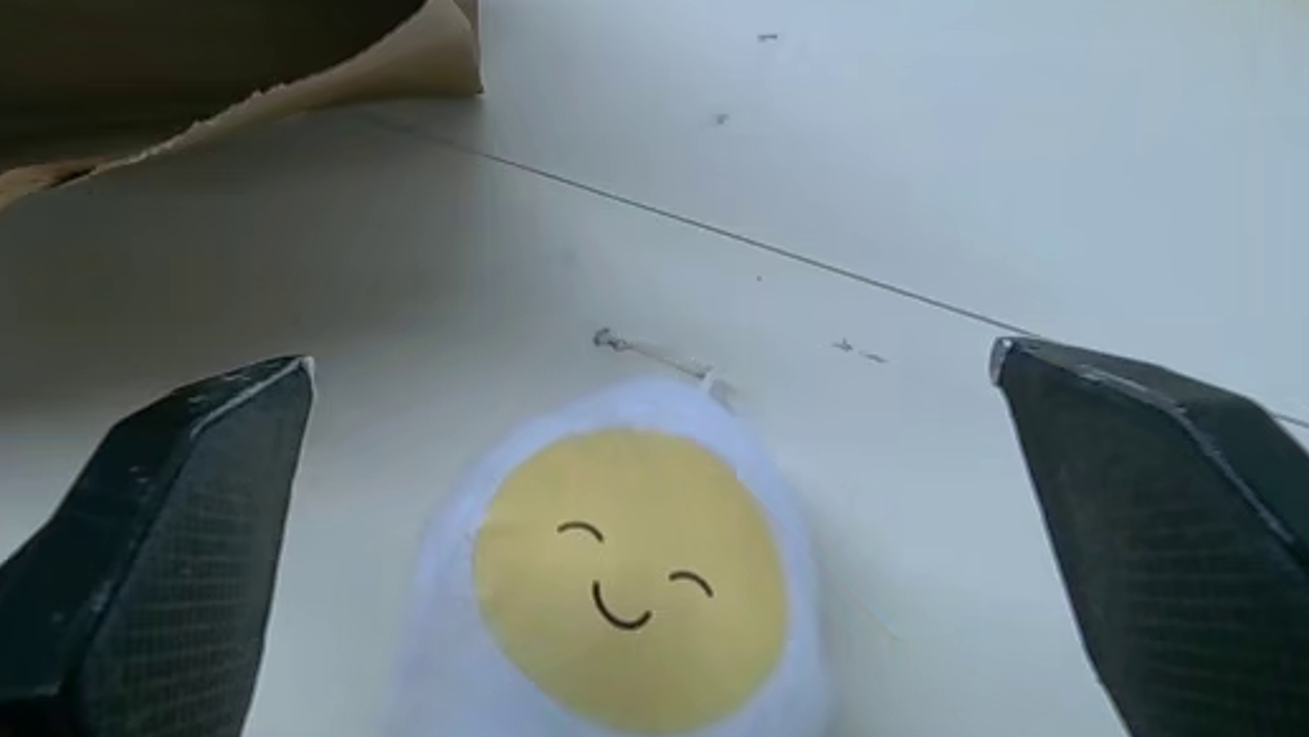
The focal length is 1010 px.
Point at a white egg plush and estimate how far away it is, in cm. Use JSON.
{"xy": [611, 707], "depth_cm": 13.1}
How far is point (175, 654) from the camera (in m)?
0.07
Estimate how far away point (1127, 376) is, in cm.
8.2
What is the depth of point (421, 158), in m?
0.28
